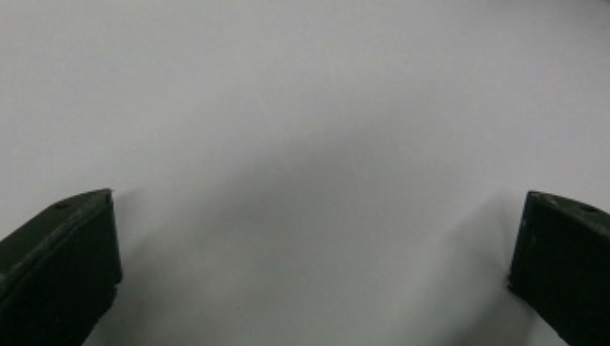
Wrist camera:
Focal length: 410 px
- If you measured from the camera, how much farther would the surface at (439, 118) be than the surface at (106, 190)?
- My estimate is 4.5 cm.
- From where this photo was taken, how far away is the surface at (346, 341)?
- About 10.0 cm from the camera.
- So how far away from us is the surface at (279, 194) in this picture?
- I'd estimate 11.5 cm.
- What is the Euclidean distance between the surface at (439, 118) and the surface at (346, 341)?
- Roughly 7.2 cm.
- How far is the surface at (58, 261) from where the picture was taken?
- Looks like 6.4 cm.
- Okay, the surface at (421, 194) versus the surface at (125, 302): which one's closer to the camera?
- That's the surface at (125, 302).
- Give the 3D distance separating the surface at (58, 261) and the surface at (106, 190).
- About 2.2 cm, straight-line.
